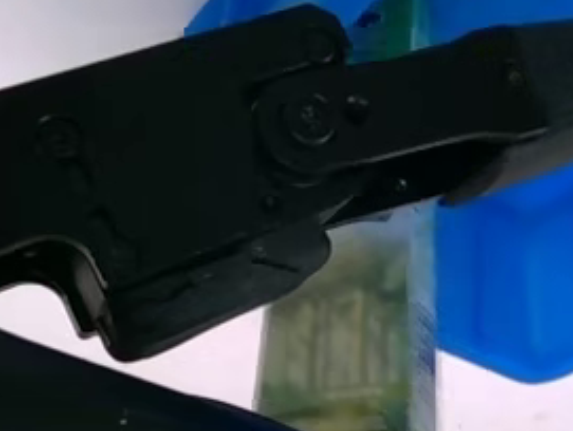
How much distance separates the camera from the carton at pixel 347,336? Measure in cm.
16.9 cm
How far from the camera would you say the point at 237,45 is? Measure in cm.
8.9 cm
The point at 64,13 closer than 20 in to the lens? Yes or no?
yes
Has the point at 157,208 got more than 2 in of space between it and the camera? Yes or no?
yes
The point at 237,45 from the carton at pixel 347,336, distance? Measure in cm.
9.3 cm
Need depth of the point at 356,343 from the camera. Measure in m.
0.168 m
